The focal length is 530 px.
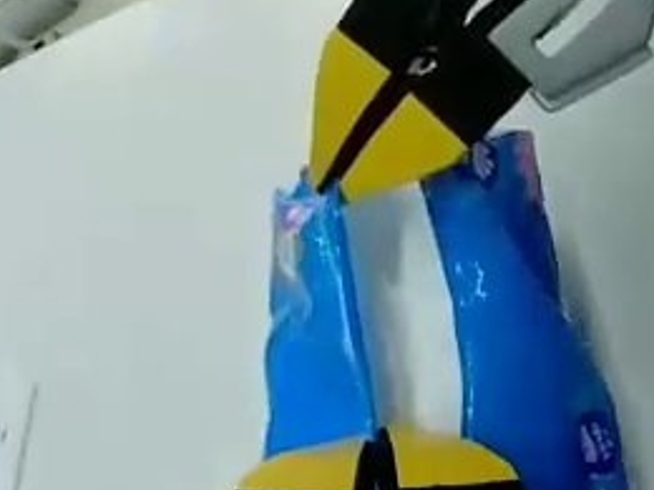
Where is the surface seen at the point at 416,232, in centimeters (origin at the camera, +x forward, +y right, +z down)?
(14.2, 2.4, -0.3)

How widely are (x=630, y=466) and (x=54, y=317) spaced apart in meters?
0.32

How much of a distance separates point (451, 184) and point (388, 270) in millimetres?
29

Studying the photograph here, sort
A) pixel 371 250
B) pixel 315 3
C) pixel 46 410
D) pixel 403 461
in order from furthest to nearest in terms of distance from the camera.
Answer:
1. pixel 315 3
2. pixel 46 410
3. pixel 371 250
4. pixel 403 461

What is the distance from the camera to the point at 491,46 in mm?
107

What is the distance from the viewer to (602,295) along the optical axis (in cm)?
19.8

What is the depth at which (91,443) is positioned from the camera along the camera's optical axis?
0.804 feet

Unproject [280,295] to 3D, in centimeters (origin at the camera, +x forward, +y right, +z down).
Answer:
(15.2, -1.3, 1.4)

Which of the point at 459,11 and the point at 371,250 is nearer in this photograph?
the point at 459,11

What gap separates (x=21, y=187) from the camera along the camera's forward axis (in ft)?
1.34

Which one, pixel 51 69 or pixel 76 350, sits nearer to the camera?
pixel 76 350

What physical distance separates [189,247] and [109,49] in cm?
32.1

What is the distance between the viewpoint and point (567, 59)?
10.0cm

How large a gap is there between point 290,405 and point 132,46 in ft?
1.49

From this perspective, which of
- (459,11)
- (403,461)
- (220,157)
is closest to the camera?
(403,461)

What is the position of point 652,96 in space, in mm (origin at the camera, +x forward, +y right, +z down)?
(238, 174, -77)

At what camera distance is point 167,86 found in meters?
0.40

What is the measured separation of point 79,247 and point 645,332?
0.33m

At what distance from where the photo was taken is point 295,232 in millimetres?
154

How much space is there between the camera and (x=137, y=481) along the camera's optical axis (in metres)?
0.23

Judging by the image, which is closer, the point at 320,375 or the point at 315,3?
the point at 320,375

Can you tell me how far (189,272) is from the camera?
28.4 centimetres

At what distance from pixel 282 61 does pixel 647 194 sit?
25.8 cm
